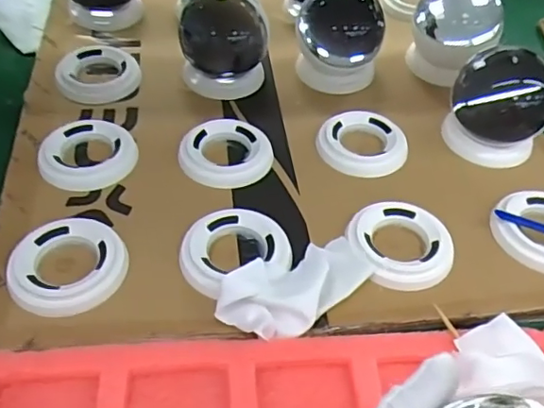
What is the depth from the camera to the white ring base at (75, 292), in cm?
35.7
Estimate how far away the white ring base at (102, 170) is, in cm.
42.7
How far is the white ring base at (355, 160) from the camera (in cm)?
45.3
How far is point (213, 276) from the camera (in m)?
0.364
